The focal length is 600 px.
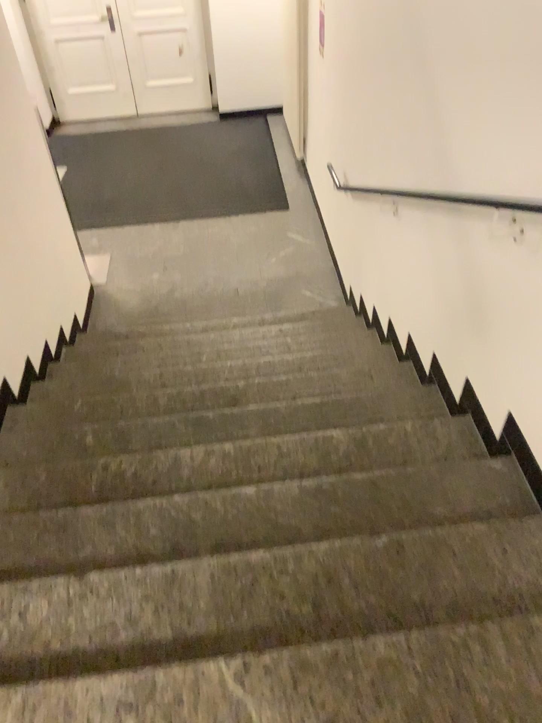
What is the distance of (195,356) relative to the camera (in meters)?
3.40

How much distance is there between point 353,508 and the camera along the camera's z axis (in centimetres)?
175

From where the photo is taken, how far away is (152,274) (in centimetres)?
477

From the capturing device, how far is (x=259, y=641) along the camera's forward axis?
4.15 feet

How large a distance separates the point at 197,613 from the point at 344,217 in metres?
3.06

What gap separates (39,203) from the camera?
3418 millimetres

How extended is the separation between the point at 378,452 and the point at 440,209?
38.6 inches

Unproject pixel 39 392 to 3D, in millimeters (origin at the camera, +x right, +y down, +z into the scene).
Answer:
(-1128, 189, 2926)

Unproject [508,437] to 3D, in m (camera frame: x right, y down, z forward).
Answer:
(0.77, 0.27, 1.94)

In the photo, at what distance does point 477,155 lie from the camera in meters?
1.91

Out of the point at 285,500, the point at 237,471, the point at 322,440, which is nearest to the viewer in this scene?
the point at 285,500

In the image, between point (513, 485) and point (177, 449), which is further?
point (177, 449)

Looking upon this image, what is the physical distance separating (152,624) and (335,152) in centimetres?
339

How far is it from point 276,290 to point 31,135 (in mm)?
1946

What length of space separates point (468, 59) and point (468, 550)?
1.48 m

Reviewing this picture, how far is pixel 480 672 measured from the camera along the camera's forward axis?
117 cm

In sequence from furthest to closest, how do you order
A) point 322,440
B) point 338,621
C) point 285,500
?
point 322,440, point 285,500, point 338,621

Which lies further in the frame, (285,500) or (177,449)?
(177,449)

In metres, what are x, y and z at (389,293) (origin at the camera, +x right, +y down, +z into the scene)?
(0.63, -0.32, 3.13)

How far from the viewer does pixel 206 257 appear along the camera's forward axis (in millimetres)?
4977

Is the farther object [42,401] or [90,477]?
[42,401]

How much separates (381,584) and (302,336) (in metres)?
2.23

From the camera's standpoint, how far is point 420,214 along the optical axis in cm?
254
